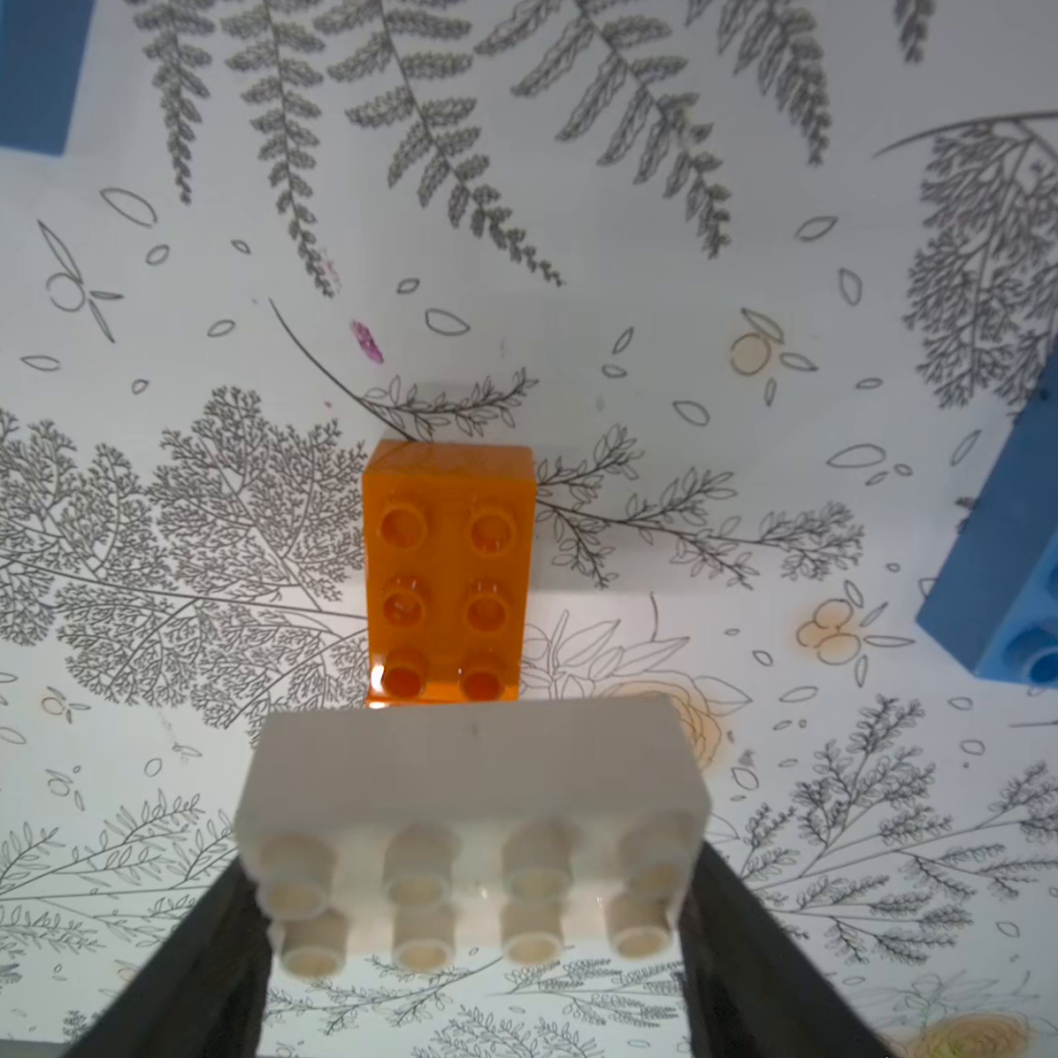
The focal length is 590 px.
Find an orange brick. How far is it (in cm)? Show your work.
Pixel: (449, 499)
Edge pixels: (366, 571), (528, 571)
Size in the image = 528 - 366 = 162 px
Physical size ≈ 3.0 cm
Depth = focal length · physical size / size in the image = 590 · 3.0 / 162 = 10.9 cm
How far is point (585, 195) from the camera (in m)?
0.103
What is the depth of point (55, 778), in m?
0.166
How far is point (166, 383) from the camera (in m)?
0.119
